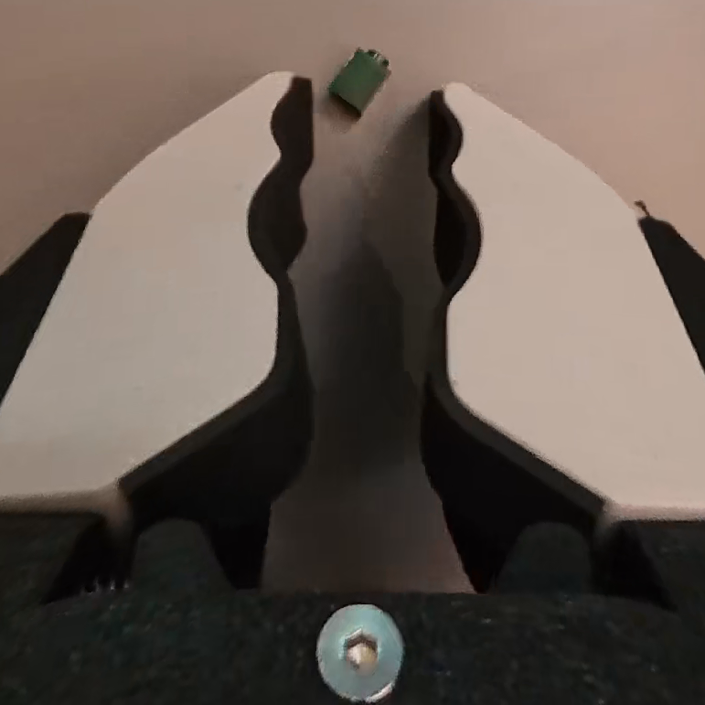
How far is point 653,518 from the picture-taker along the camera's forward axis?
2.66 inches

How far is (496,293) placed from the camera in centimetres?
8.4

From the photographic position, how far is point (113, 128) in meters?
0.140

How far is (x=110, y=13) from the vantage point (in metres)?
0.135

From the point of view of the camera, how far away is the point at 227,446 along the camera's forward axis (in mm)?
72

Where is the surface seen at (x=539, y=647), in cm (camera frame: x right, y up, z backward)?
(1.3, -1.8, -5.7)

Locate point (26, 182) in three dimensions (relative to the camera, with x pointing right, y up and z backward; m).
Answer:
(-0.064, 0.034, -0.142)

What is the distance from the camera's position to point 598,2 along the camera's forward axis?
13.4 centimetres

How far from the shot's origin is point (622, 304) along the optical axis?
0.271 ft

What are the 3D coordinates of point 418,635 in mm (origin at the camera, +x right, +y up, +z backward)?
(5, -18, -58)

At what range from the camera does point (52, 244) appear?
3.51 inches

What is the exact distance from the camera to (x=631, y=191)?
142mm
